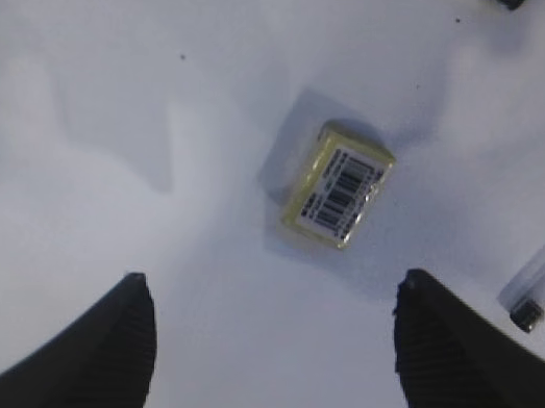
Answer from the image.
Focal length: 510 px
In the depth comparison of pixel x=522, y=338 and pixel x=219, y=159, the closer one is pixel x=219, y=159.
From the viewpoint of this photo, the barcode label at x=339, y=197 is 14.8 centimetres away.
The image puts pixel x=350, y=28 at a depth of 14.1 centimetres.
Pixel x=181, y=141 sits 15.3 centimetres from the camera.
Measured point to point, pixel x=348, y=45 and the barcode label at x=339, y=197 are 4.3 centimetres apart.
